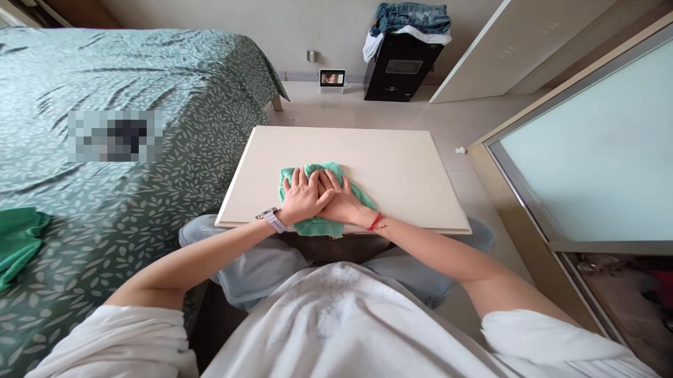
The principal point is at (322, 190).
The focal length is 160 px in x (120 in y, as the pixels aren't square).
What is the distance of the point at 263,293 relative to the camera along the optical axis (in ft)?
1.215

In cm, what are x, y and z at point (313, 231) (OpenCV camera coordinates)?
(-1.9, 11.0, 33.1)

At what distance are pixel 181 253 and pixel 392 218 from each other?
338mm

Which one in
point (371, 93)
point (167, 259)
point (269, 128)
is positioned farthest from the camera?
point (371, 93)

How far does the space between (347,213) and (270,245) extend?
26.8 cm

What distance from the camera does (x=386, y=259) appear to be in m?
0.509

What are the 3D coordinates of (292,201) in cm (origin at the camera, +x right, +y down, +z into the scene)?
(-5.9, 2.7, 32.1)

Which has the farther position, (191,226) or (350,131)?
(350,131)

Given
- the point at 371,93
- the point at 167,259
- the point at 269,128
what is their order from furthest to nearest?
1. the point at 371,93
2. the point at 269,128
3. the point at 167,259

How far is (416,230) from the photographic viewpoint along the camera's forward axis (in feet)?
0.948

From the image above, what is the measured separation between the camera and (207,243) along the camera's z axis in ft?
0.799

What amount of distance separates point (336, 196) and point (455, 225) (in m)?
0.280

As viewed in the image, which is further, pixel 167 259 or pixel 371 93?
pixel 371 93

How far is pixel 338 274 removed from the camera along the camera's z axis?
14.37 inches

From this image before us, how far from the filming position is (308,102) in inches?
54.31

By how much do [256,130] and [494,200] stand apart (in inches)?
61.40

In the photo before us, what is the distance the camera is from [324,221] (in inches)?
13.55

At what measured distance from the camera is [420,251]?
27.1cm

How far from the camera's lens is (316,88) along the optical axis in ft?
4.769

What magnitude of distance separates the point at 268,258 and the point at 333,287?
7.09 inches

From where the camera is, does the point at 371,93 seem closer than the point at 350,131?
No

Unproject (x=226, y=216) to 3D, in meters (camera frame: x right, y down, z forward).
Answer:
(-0.204, 0.073, 0.346)

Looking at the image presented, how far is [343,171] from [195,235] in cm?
39.3
